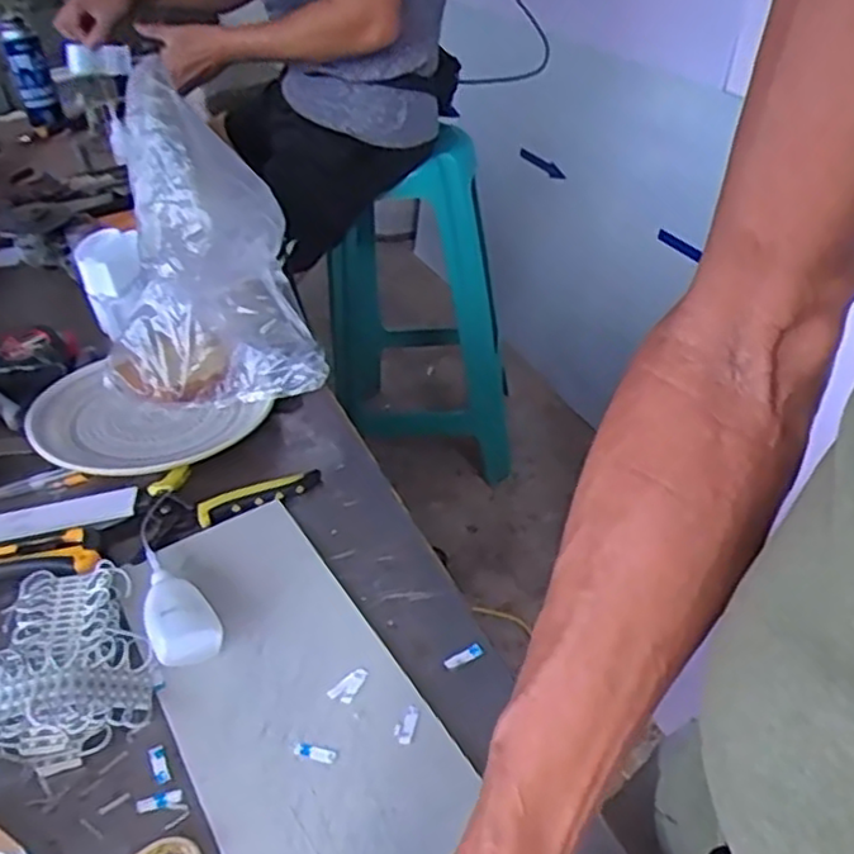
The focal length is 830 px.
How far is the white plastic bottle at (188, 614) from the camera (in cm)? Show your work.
Opposite edges: (146, 548), (198, 662)
Physical span parallel to the image plane ≈ 8.7 cm
Span in the image = √((198 - 146)² + (662 - 548)²) = 125 px
Distance = focal length × physical span / span in the image = 830 × 8.7 / 125 = 57.8 cm
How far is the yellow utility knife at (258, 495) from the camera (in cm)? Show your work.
Opposite edges: (196, 517), (320, 472)
Physical span parallel to the image plane ≈ 10.7 cm
Span in the image = √((320 - 196)² + (517 - 472)²) = 132 px
Distance = focal length × physical span / span in the image = 830 × 10.7 / 132 = 67.3 cm
